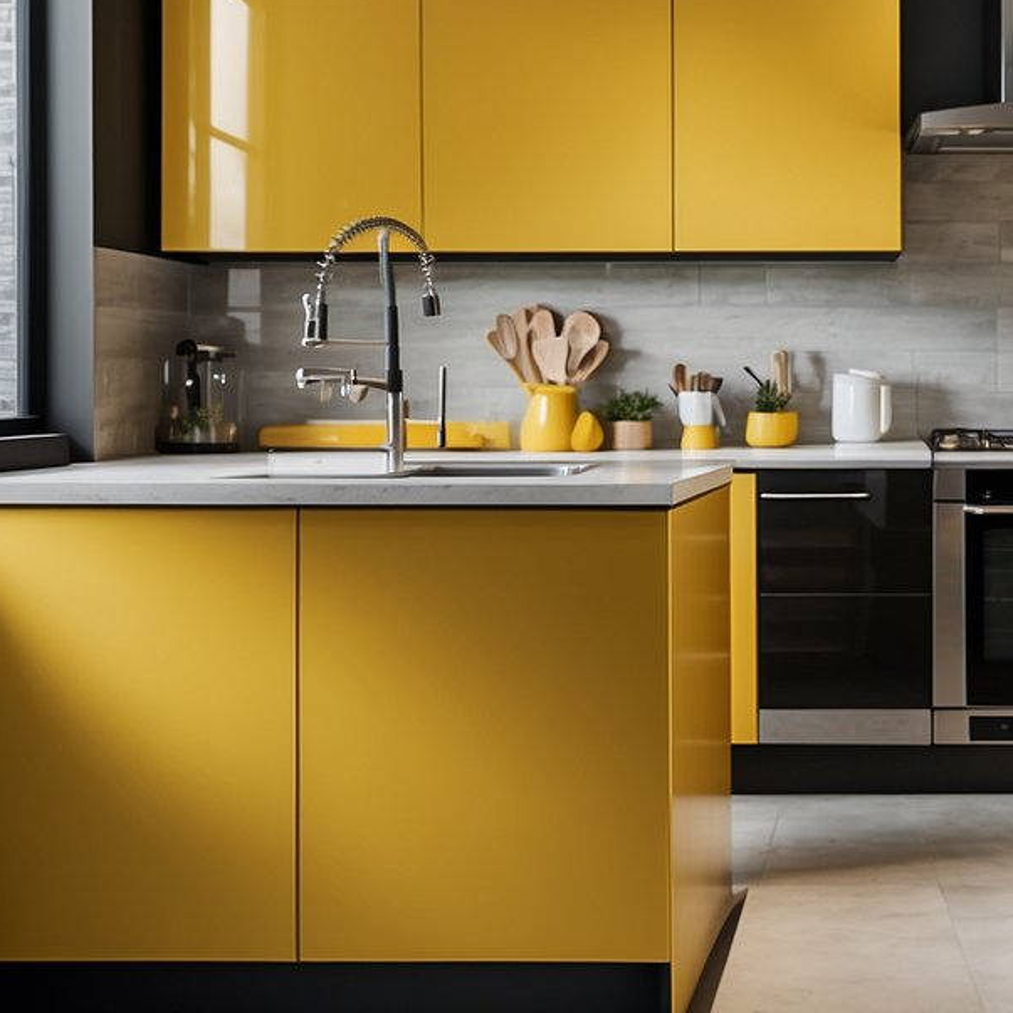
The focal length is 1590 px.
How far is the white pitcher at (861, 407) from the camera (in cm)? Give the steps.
Edge pixels: (861, 370), (861, 444)
Physical span ≈ 20.3 cm
Span in the image = 444 − 370 = 74 px
Distance from the camera = focal length × physical span ÷ span in the image = 1590 × 20.3 ÷ 74 = 436.2 cm
